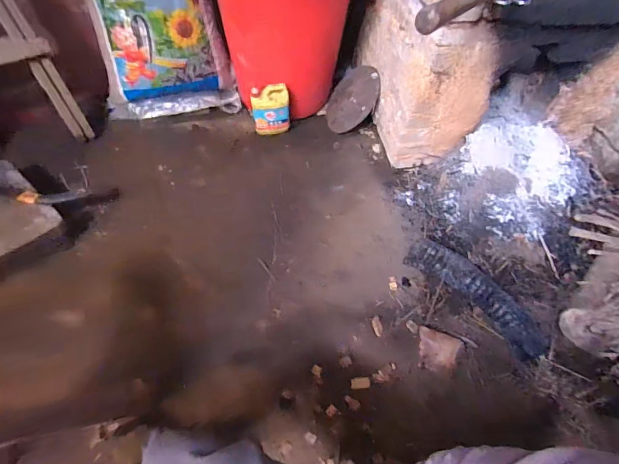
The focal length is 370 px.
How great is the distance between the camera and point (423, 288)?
3.740 feet

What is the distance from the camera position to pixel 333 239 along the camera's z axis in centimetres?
124.5

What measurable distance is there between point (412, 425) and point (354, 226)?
2.049 ft

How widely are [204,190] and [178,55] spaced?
53.4 centimetres

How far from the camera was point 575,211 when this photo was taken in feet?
4.091

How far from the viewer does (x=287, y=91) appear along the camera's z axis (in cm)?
143.0

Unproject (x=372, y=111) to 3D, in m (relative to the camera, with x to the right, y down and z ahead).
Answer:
(0.260, -0.495, 1.502)

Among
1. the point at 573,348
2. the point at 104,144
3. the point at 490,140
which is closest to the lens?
the point at 573,348

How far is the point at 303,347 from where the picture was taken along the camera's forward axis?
102.9 centimetres

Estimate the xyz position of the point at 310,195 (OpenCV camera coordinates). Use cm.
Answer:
(0.3, -13.8, 138.5)

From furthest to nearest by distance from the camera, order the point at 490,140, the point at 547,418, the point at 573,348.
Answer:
the point at 490,140
the point at 573,348
the point at 547,418

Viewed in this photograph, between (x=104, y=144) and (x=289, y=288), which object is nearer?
(x=289, y=288)

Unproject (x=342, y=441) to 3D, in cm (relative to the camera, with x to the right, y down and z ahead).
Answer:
(8.1, 51.9, 90.4)

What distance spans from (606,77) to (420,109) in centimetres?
65.3

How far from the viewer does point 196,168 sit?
4.779ft

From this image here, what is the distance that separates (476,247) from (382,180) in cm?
42.6

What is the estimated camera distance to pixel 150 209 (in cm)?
134.2

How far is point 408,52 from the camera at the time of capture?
119.4cm

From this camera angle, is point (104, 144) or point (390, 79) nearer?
point (390, 79)

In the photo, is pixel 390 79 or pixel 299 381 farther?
pixel 390 79

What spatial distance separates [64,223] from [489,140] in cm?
144.7

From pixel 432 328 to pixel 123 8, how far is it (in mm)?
1502

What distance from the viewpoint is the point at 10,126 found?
137.4 centimetres
